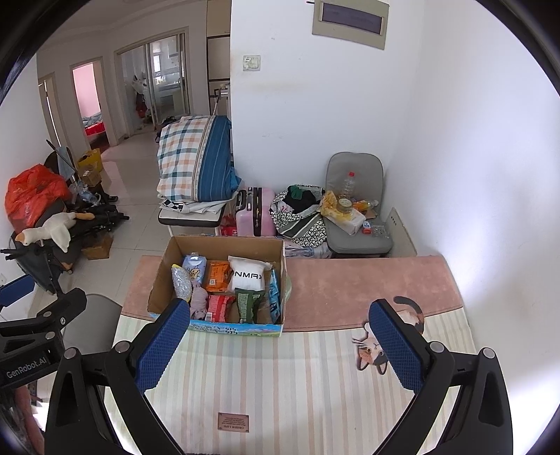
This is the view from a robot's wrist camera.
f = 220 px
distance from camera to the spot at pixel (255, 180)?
I'd estimate 1393 millimeters.
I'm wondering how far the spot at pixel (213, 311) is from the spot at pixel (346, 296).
About 392 millimeters.
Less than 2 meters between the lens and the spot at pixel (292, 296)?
yep
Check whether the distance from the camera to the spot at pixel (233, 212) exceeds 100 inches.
nope
